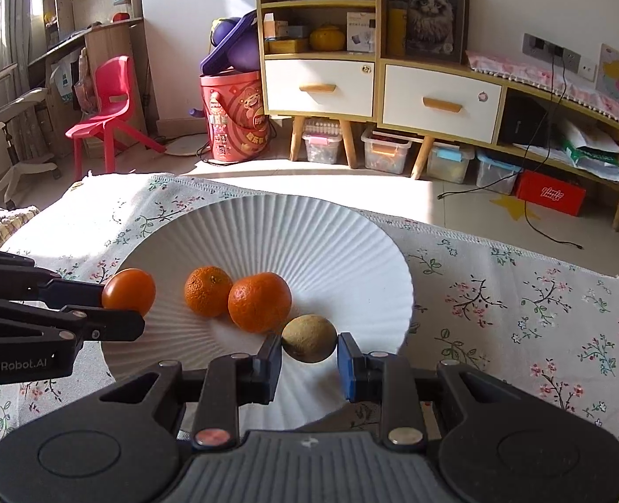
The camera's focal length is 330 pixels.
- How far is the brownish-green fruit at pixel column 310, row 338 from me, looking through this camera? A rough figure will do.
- Along the camera's viewing axis, the brownish-green fruit at pixel column 310, row 338 is 136mm out.
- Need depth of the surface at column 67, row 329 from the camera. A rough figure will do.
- In camera coordinates, the surface at column 67, row 329 has a depth of 112mm.
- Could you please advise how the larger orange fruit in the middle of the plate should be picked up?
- Please grip it gently around its sides so that its soft skin isn't squashed.
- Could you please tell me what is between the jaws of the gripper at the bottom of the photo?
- A round, brownish-green object
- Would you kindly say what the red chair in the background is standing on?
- The red chair is standing on the floor.
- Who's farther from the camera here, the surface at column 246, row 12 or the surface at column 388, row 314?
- Of the surface at column 246, row 12 and the surface at column 388, row 314, the more remote from the camera is the surface at column 246, row 12.
